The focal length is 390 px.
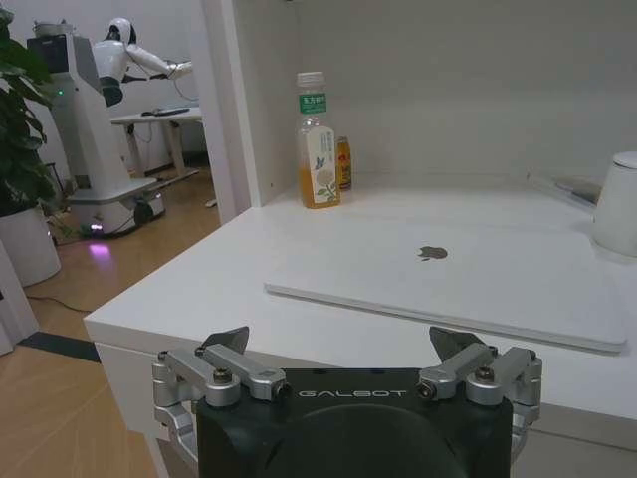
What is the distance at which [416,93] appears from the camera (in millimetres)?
728

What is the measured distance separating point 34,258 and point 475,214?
2.405 meters

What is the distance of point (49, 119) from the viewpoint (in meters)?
3.357

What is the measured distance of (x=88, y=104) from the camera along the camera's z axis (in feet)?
8.065

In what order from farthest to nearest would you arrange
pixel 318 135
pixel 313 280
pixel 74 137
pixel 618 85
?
1. pixel 74 137
2. pixel 618 85
3. pixel 318 135
4. pixel 313 280

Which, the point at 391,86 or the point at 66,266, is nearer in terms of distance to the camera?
the point at 391,86

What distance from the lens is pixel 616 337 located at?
0.281 meters

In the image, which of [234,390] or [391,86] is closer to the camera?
[234,390]

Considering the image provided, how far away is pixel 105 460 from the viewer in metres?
1.112

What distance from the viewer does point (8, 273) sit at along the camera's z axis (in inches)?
63.27

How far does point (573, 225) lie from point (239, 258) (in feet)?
1.395

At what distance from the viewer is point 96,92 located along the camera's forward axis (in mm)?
2512

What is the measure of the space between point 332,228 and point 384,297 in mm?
184

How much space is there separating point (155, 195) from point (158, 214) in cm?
15.2

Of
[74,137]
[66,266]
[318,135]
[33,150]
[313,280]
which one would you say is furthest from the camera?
[74,137]

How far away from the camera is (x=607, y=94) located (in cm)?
63.4

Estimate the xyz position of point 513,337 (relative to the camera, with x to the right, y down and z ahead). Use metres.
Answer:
(0.151, 0.072, 0.305)

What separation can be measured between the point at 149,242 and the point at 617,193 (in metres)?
2.652

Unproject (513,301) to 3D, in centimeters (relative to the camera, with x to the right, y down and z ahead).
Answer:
(16.4, 4.8, 33.1)

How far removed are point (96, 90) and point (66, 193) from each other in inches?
55.92

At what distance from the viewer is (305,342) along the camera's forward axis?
12.60 inches

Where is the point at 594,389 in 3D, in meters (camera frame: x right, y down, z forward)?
(0.178, 0.094, 0.252)

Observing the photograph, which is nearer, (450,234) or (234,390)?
(234,390)
